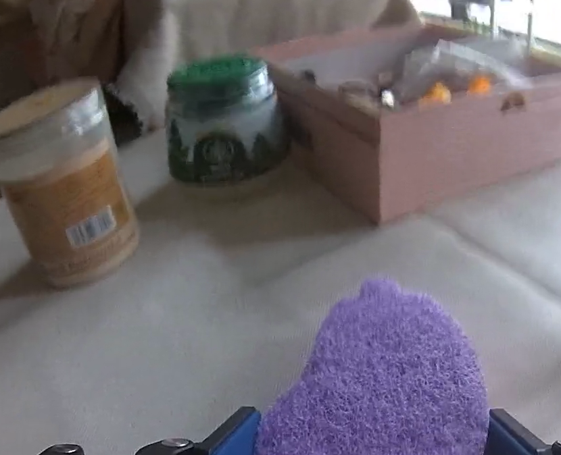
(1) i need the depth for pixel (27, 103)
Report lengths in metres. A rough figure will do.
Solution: 0.26 metres.
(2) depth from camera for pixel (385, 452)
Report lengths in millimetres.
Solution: 113 millimetres.
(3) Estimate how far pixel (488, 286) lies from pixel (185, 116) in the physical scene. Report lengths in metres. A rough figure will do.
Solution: 0.20 metres.
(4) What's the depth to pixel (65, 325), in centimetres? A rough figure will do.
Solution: 25 centimetres.
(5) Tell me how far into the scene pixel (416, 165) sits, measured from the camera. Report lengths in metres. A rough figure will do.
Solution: 0.27 metres.
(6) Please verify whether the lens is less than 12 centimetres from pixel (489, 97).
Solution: No.
